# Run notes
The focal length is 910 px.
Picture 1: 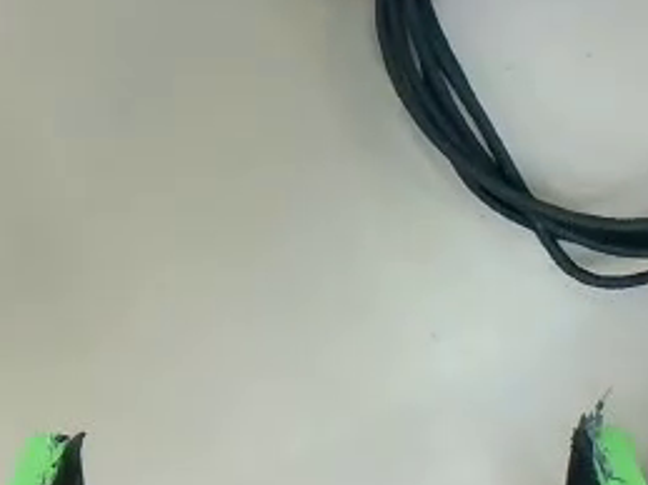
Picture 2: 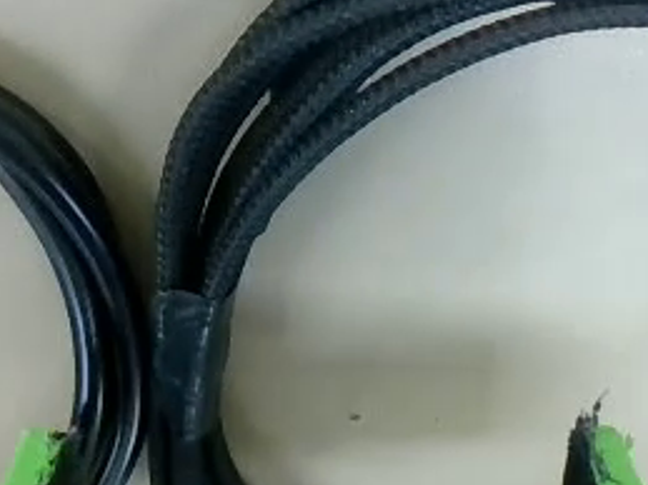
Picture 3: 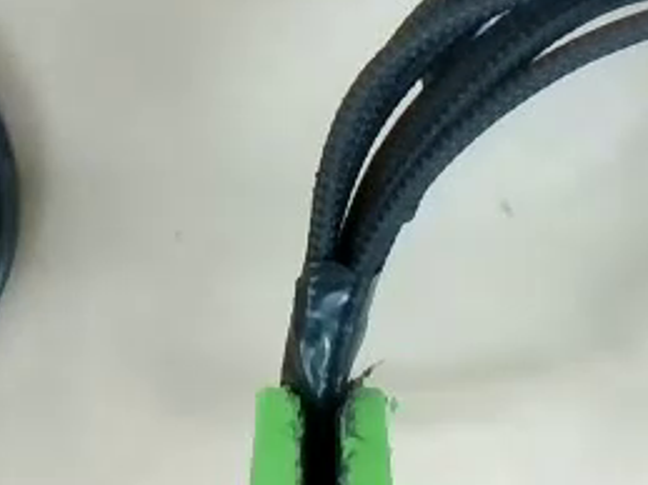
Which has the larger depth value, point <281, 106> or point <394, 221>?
Point <281, 106>.
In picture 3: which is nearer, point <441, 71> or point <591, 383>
Point <441, 71>.
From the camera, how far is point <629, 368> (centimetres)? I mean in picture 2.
17.3cm.
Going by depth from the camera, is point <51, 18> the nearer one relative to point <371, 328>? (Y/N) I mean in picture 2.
Y.
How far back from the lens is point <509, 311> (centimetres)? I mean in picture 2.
16.7cm.
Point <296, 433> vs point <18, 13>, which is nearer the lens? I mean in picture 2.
Point <18, 13>.
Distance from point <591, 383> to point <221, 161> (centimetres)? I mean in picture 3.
13.7cm.
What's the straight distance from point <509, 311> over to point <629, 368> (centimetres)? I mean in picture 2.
3.0cm.
